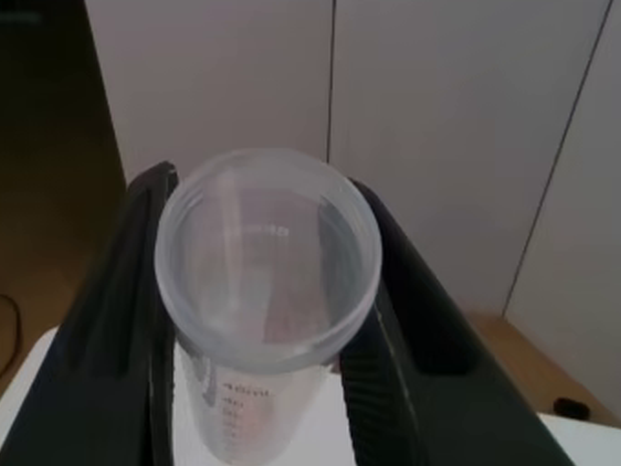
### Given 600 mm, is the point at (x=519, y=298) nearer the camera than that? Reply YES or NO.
NO.

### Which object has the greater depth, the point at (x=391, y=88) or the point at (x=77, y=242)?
The point at (x=77, y=242).

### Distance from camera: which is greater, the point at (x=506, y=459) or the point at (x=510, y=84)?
The point at (x=510, y=84).

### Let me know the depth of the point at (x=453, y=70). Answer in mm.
Approximately 1035 mm.

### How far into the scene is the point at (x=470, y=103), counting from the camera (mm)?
Approximately 1073 mm.

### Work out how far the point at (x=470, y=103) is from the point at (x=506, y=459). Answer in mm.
Approximately 1057 mm.

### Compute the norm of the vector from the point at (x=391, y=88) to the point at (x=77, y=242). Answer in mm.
Approximately 1018 mm.

